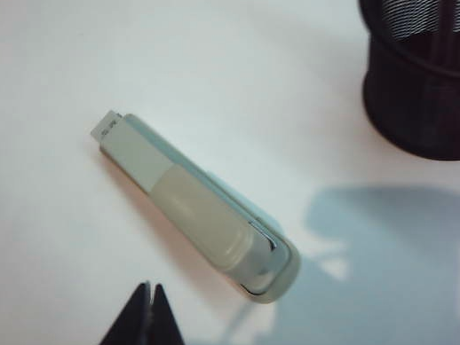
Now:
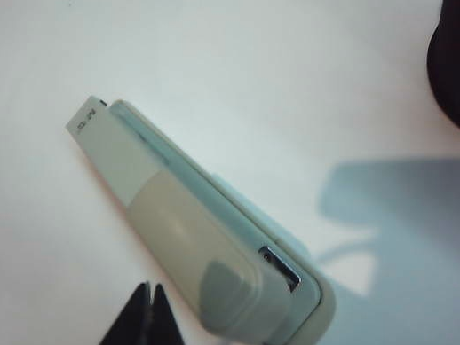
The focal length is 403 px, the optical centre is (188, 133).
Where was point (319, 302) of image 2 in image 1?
[288, 261]
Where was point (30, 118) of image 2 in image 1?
[49, 128]
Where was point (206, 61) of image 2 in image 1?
[200, 84]
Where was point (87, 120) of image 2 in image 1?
[109, 128]
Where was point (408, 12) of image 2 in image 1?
[350, 53]
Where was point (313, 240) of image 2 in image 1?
[284, 218]
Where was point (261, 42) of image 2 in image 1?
[244, 71]
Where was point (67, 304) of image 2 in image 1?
[88, 277]
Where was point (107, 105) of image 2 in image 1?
[122, 117]
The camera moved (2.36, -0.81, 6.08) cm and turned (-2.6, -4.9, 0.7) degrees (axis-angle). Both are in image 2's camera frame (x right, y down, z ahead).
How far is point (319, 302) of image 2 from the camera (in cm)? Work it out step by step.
Match in image 1: (288, 261)
Lens distortion: small
With the camera's turn undone = (288, 261) rotated by (2.6, 4.9, -0.7) degrees = (325, 243)
Disparity in y = 243 - 302 = -59 px
Pixels from centre = 243 - 133 = 110 px
Depth = (focal length × move down - pixels from centre × move ahead) / disparity = (403 × (-0.81) - 110 × 6.08) / (-59) = (-326.43 - 668.8) / (-59) = -995.23 / (-59) = 16.9 cm
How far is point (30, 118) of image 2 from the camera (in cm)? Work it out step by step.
Match in image 1: (49, 128)
Lens distortion: small
With the camera's turn undone = (49, 128) rotated by (2.6, 4.9, -0.7) degrees = (86, 111)
Disparity in x = 86 - 30 = 56 px
Pixels from centre = 86 - 188 = -102 px
Depth = (focal length × move right - pixels from centre × move ahead) / disparity = (403 × 2.36 - (-102) × 6.08) / 56 = (951.08 - (-620.16)) / 56 = 1571.24 / 56 = 28.1 cm
